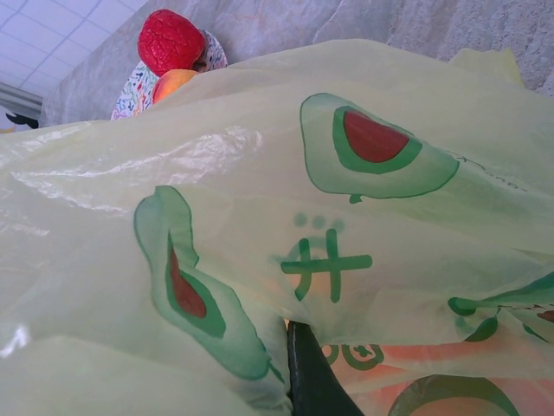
Question: what depth is the spot at (386, 66) at
In centimetres, please. Number only.
Answer: 22.9

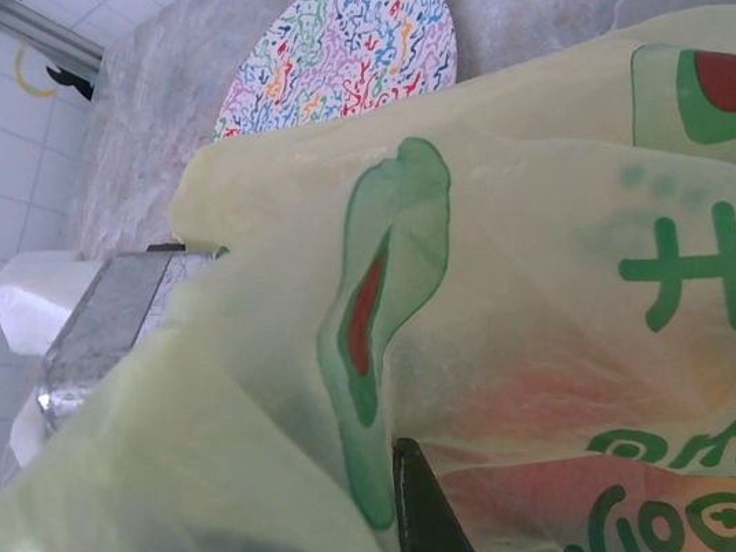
Question: what depth is the spot at (565, 151) at
In centimetres, please. Number only.
Answer: 17.1

